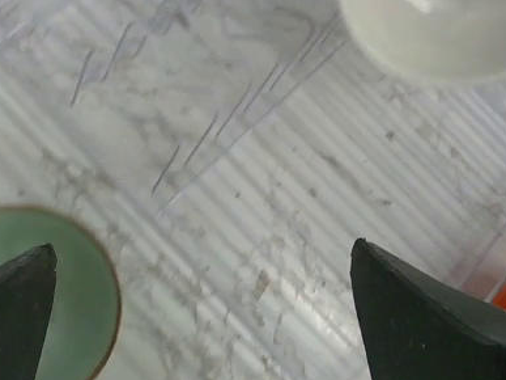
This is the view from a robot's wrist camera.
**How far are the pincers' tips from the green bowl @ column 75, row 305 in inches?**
8.9 inches

